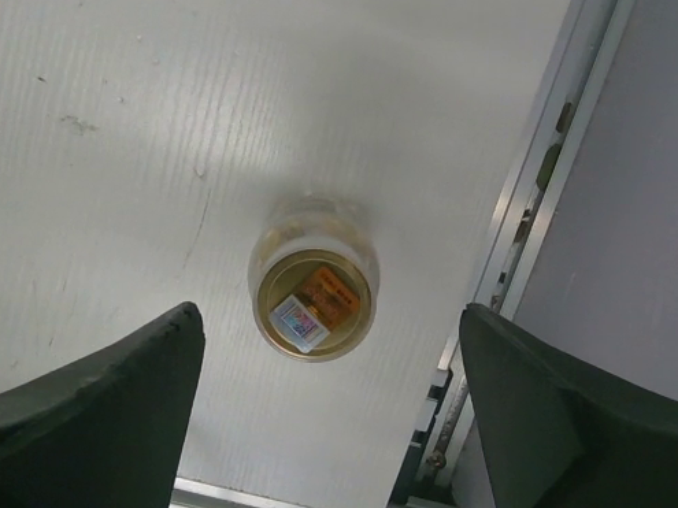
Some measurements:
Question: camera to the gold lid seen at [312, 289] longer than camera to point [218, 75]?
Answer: No.

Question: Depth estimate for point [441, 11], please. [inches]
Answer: About 9.4 inches.

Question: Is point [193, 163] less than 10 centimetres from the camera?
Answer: No.

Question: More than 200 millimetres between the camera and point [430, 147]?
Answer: Yes.

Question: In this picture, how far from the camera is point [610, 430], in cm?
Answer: About 7.0 centimetres.

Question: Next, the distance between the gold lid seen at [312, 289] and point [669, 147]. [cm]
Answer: About 16.3 centimetres.

